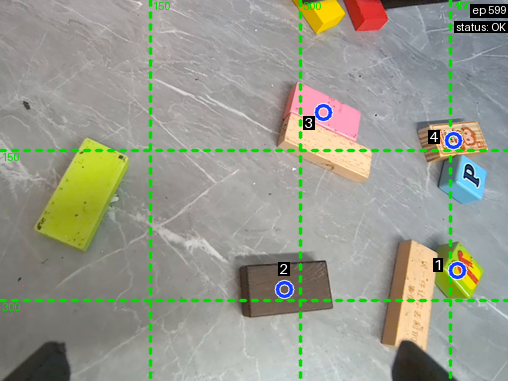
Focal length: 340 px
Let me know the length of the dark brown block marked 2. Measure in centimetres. The physical length of the dark brown block marked 2 comes to roughly 6.3 cm.
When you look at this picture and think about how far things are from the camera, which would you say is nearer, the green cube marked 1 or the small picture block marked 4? Of the green cube marked 1 and the small picture block marked 4, nearest the camera position is the green cube.
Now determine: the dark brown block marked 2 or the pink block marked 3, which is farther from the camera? Of the pair the dark brown block marked 2 and the pink block marked 3, the one farther out is the pink block.
